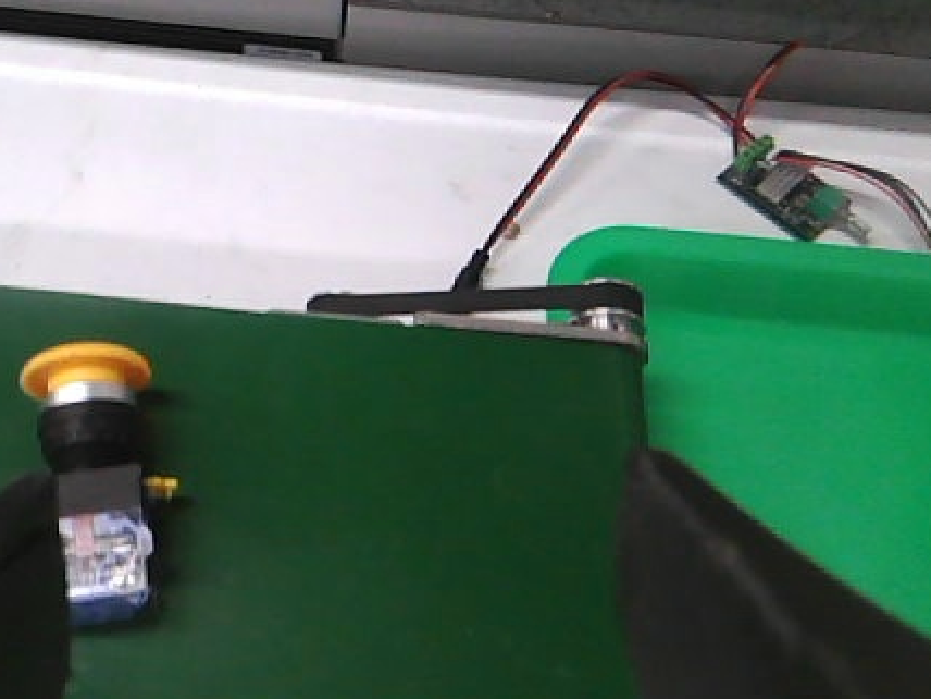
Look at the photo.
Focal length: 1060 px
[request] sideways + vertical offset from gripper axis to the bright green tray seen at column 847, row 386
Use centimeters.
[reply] Right by 19.9 cm, then down by 12.5 cm.
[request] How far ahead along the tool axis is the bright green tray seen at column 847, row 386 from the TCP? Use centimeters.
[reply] 27.2 cm.
